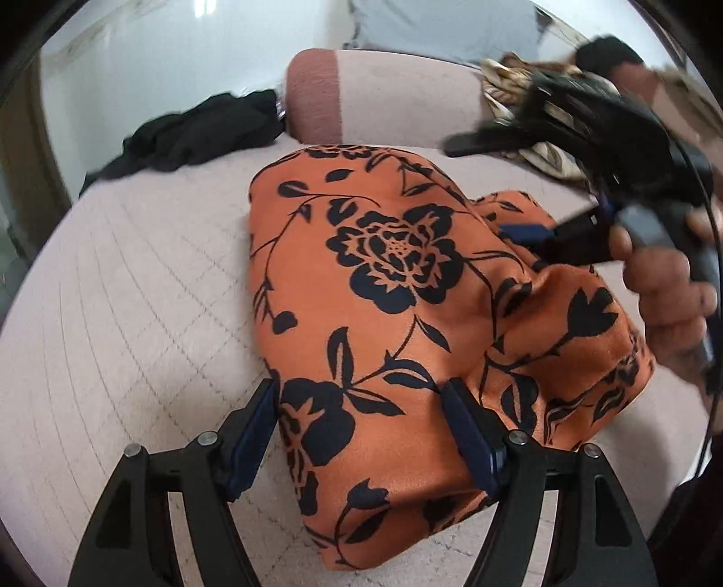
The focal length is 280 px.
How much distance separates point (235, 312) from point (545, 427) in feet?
0.653

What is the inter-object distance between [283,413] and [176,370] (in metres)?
0.094

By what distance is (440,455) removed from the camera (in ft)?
0.293

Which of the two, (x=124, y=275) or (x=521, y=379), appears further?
(x=124, y=275)

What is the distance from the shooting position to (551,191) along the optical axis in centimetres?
40.2

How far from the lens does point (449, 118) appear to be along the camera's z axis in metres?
0.516

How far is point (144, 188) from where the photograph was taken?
32.3cm

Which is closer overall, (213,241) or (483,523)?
(483,523)

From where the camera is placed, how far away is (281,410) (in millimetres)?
108

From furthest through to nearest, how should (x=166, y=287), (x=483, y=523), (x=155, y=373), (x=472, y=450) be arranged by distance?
(x=166, y=287)
(x=155, y=373)
(x=483, y=523)
(x=472, y=450)

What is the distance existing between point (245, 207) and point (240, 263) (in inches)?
3.72

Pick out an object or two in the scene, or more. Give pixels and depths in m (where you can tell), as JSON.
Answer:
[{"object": "orange floral garment", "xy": [398, 289]}, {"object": "black garment", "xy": [199, 135], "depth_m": 0.370}, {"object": "pale quilted bed", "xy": [136, 289], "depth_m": 0.191}, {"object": "pink-ended bolster", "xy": [316, 99], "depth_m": 0.460}]

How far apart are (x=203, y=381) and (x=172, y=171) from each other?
417 millimetres

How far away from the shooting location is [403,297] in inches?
5.30

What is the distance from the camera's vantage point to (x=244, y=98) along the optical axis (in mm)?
377

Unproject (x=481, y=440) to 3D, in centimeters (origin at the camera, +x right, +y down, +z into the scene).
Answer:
(3.7, 4.1, 7.3)

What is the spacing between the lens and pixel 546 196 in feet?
1.254

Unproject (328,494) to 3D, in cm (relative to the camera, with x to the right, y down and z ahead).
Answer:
(-1.2, 6.7, 8.4)
